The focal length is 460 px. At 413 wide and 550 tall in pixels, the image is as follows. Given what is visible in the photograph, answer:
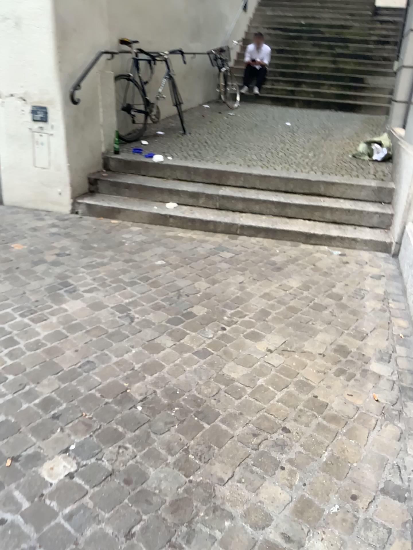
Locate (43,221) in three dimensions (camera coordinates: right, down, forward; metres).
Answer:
(-1.35, -0.40, 3.81)

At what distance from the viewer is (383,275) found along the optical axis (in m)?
3.16

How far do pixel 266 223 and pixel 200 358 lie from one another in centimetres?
188

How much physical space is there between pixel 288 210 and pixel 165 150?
1.59 metres

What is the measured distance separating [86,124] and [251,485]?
3529 millimetres

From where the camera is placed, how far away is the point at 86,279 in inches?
111

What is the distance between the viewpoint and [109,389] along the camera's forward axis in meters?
1.90

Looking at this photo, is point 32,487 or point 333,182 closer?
point 32,487

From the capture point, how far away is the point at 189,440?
1.66 metres

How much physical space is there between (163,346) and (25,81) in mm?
2681

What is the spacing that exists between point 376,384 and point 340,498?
695 mm

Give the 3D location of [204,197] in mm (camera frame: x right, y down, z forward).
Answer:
(-12, -642, 4125)

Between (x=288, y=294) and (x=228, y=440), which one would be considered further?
(x=288, y=294)

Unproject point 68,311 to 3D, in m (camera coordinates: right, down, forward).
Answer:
(-0.73, 0.23, 2.46)

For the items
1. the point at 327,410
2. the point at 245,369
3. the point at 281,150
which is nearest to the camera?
the point at 327,410

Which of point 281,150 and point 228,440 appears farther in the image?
point 281,150

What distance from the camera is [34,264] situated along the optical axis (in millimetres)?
3010

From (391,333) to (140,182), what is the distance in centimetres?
265

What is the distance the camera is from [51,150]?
3.92 m

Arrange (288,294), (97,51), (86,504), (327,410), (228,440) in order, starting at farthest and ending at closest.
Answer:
(97,51) > (288,294) > (327,410) > (228,440) > (86,504)

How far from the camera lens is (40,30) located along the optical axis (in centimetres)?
361

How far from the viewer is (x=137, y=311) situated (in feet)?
8.21

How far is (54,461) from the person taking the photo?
60.6 inches
